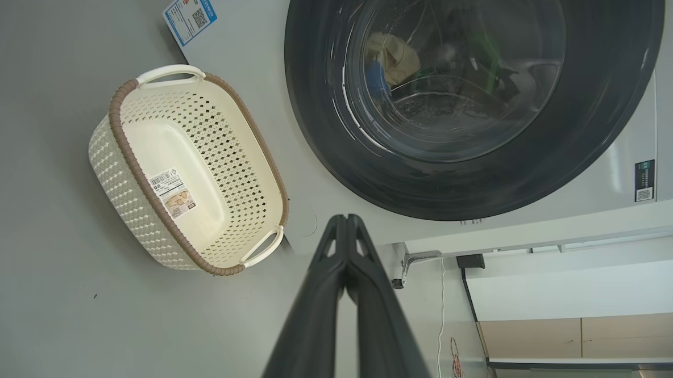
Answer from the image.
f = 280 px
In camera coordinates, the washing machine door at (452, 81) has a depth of forty-three centimetres.
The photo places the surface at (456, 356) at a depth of two hundred nineteen centimetres.
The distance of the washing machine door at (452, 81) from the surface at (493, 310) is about four hundred twenty-three centimetres.
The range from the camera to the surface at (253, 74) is fifty centimetres.
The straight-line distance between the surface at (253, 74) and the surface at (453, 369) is two hundred thirty-nine centimetres.
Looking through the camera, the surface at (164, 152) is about forty-eight centimetres away.
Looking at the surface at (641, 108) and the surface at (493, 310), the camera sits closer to the surface at (641, 108).
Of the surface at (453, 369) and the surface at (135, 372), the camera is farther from the surface at (453, 369).
